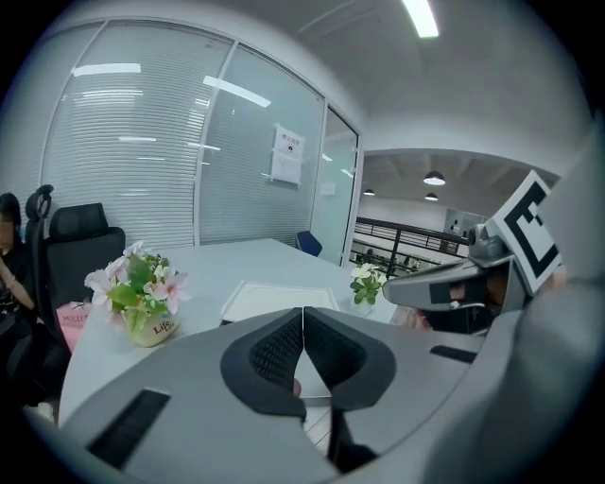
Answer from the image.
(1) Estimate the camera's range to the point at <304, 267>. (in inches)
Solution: ~27.1 inches.
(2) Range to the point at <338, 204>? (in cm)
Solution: ~204.5 centimeters.
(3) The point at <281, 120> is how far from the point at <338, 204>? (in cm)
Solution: ~136.4 centimeters.
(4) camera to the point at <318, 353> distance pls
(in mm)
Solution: ~89 millimeters.
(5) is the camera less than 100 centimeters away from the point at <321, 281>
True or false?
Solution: True.
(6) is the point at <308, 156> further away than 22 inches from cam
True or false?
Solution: True.
